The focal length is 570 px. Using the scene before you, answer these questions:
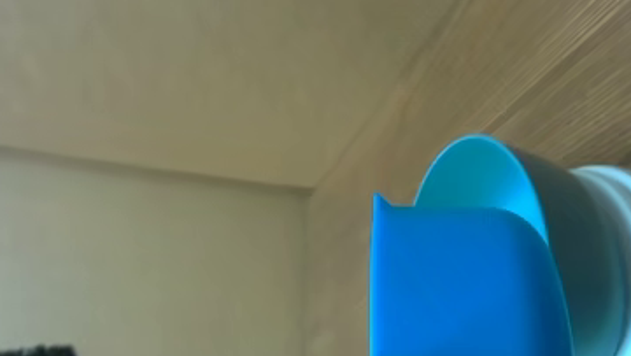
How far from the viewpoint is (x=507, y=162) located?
0.32m

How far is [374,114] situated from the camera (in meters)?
0.79

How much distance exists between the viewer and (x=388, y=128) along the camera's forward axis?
72.7 cm

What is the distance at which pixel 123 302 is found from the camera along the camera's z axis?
36.99 inches

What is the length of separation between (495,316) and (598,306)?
17.3cm

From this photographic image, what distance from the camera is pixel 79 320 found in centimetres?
91.9

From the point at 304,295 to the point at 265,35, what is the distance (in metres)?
0.52

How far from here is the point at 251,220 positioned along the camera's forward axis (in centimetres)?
103.5

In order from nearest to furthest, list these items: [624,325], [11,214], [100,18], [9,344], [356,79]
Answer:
[624,325] → [100,18] → [356,79] → [9,344] → [11,214]

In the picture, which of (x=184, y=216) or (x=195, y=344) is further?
(x=184, y=216)

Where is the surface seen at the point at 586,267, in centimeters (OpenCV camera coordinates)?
(12.2, 4.0, 24.1)

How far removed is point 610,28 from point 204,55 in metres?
0.47

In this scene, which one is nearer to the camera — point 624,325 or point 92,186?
point 624,325

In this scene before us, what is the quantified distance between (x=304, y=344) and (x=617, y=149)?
748 millimetres

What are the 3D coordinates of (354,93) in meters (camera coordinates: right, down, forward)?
(0.054, -0.109, 0.748)

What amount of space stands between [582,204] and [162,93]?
2.012 feet

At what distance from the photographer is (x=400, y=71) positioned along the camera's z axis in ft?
2.29

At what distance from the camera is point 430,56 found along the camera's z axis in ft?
2.05

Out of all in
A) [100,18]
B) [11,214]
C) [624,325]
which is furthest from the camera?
[11,214]

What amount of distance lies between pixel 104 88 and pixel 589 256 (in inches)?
26.15

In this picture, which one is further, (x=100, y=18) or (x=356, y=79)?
(x=356, y=79)

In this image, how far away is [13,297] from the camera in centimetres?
91.5

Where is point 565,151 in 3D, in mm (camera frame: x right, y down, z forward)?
(176, -19, 383)
